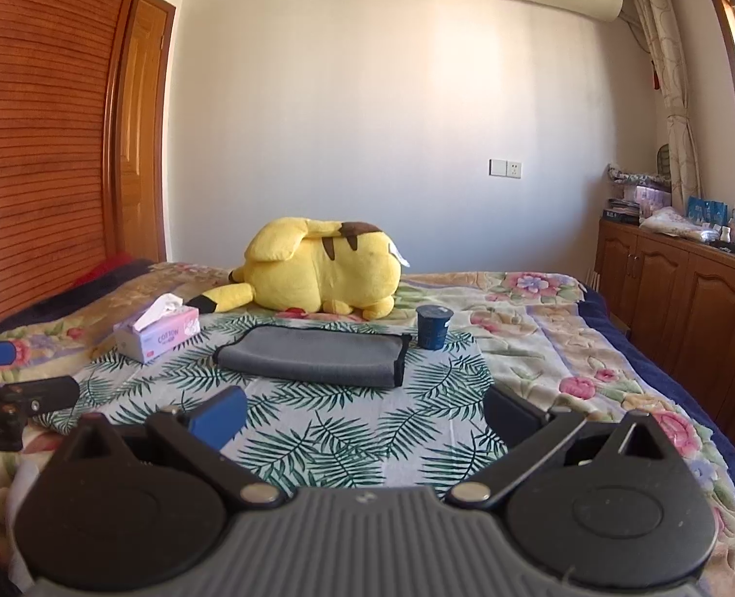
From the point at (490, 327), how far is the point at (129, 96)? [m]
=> 1.95 m
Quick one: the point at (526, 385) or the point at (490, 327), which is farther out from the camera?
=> the point at (490, 327)
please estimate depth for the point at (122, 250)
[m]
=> 0.94 m
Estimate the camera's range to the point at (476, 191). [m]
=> 1.65 m
